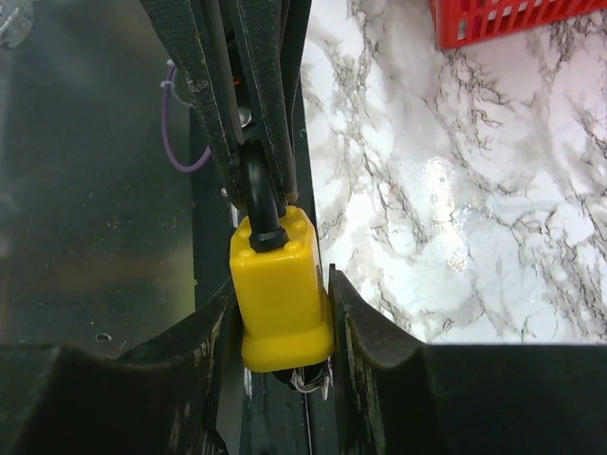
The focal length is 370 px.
What is the distance between the camera and the black shackle at x=254, y=190? Round it. Say it as you would aloud.
ten centimetres
Order the spot at x=217, y=16 and the spot at x=552, y=184 by distance to the camera: which is closest?
the spot at x=217, y=16
At what distance from the camera does the spot at x=305, y=252 appear? Round it. Say it as you would aloud.
ten centimetres
Estimate the extra distance from the camera to the spot at x=317, y=46 compared with the spot at x=573, y=67. Round it. Say it as you would aloud.
nine centimetres
Quick one: how much further out is the spot at x=138, y=198 than the spot at x=505, y=78? Round it. Say it as you would aloud.
ten centimetres
